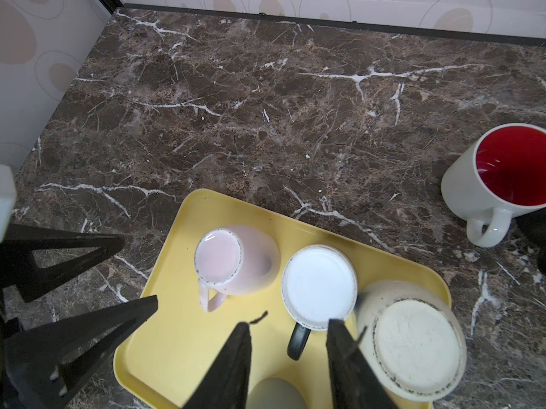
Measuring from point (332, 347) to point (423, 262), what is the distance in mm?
258

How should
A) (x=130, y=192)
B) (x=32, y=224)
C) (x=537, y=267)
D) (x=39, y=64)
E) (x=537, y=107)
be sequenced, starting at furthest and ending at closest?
(x=39, y=64)
(x=32, y=224)
(x=130, y=192)
(x=537, y=107)
(x=537, y=267)

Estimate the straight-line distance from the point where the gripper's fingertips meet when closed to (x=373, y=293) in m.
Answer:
0.15

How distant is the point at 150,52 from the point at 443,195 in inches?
23.80

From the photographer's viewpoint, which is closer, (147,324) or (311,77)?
(147,324)

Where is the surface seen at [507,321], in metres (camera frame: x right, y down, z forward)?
(0.264, 0.123, 0.238)

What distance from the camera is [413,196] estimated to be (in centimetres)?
29.7

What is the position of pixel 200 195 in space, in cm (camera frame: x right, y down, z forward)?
(-11.4, -1.4, 37.3)

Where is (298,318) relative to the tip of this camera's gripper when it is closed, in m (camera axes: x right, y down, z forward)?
(0.017, 0.044, 0.106)

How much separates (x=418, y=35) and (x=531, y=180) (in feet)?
0.90

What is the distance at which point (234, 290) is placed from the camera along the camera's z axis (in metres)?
0.24

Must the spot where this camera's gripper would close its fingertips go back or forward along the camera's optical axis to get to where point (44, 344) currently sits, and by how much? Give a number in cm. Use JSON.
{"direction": "forward", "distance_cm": 3.9}

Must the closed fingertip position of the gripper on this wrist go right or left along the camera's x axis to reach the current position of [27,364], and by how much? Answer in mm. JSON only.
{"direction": "left", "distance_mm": 128}

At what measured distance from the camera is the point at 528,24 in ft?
1.04

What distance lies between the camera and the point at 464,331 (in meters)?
0.25

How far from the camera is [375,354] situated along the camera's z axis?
18.5 centimetres

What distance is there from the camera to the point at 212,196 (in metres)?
0.37

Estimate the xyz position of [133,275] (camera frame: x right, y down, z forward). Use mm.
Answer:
(-216, 103, 375)

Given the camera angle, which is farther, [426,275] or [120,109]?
[120,109]

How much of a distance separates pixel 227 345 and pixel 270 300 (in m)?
0.24

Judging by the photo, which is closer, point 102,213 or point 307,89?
point 307,89

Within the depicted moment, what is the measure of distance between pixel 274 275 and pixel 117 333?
174 mm

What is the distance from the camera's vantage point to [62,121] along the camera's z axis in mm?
515

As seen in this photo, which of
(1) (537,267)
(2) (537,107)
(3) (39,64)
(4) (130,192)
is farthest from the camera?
(3) (39,64)

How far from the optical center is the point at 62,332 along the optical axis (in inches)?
5.59

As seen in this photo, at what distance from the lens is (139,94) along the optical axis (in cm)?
47.9

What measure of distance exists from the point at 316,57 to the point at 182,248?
375 mm
